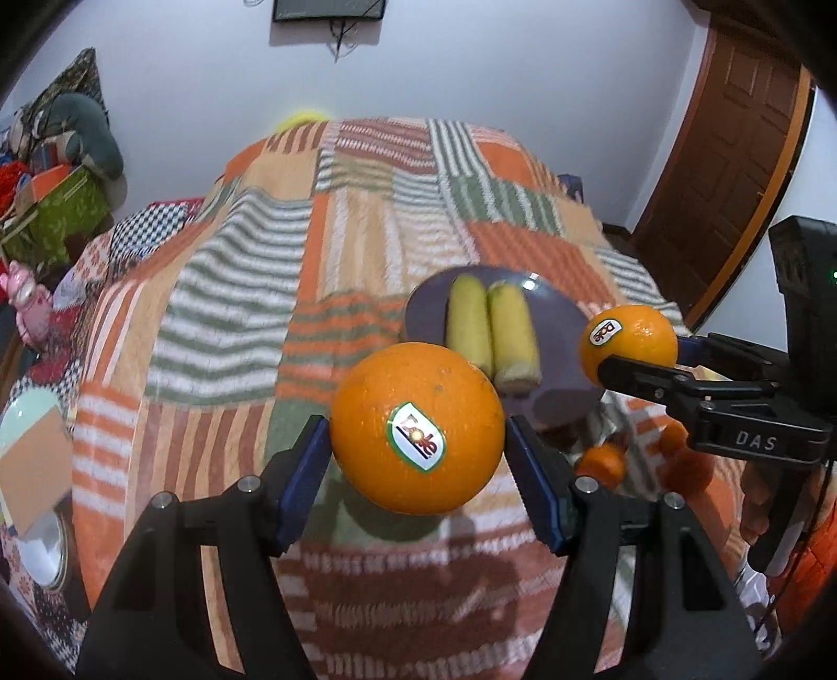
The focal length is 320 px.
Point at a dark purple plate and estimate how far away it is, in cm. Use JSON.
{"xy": [565, 397], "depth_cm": 24.1}
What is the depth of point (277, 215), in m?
0.35
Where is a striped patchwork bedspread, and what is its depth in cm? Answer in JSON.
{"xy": [213, 324], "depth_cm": 23.9}
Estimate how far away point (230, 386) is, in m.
0.22
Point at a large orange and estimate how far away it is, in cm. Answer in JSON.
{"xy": [417, 419], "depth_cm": 9.5}
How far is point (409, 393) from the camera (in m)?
0.10
